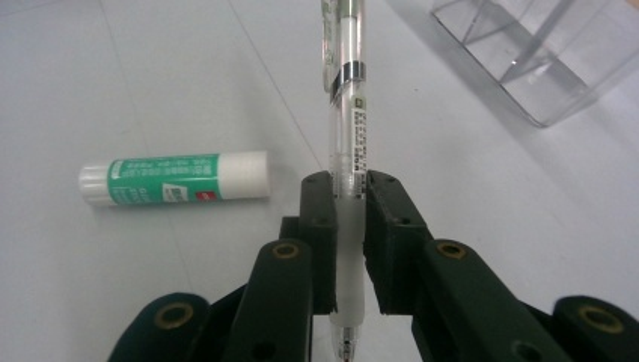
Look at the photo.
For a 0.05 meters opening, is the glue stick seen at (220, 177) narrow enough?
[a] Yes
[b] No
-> a
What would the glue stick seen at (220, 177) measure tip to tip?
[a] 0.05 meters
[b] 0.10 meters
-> b
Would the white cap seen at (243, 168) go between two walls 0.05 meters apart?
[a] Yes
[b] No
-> a
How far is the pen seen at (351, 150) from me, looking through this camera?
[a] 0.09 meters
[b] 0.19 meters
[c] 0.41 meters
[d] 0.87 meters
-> a
